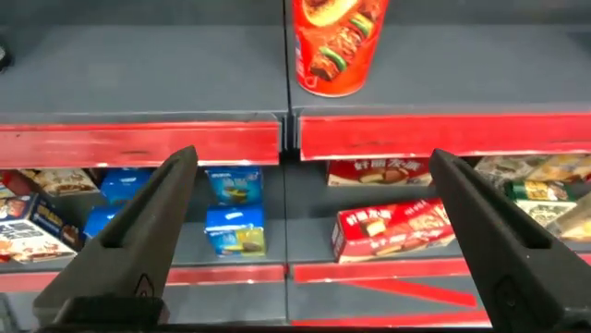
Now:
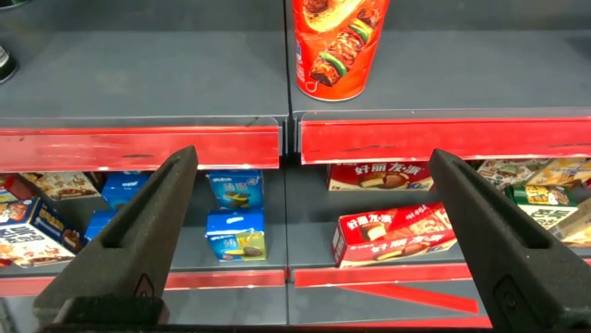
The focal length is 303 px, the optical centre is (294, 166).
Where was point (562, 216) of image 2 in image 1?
[561, 212]
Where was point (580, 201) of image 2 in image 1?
[579, 196]
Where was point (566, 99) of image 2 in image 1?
[567, 94]
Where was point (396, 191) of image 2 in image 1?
[396, 186]
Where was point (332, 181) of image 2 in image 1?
[331, 176]
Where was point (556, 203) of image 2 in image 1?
[555, 198]
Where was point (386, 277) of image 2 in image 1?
[385, 272]
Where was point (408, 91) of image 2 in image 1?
[408, 86]
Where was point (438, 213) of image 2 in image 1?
[437, 208]
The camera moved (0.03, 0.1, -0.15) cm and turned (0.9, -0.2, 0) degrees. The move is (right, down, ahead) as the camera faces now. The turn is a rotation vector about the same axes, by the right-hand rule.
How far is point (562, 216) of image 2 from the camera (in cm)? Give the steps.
Match in image 1: (561, 212)
Lens distortion: small
With the camera's turn undone = (561, 212) rotated by (-0.9, 0.2, 0) degrees = (564, 217)
Disparity in x = 564 − 562 = 2 px, too small to triangulate
Depth by eye ≈ 51.9 cm
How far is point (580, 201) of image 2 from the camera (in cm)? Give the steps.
Match in image 1: (579, 196)
Lens distortion: small
With the camera's turn undone = (579, 196) rotated by (-0.9, 0.2, 0) degrees = (581, 201)
Disparity in x = 581 − 580 = 1 px, too small to triangulate
Depth by eye ≈ 58.3 cm
